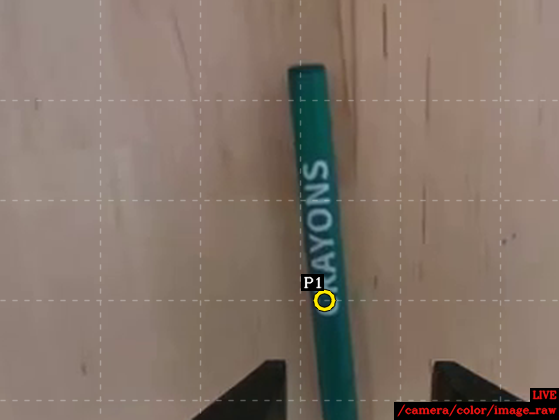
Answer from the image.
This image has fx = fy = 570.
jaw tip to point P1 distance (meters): 0.020
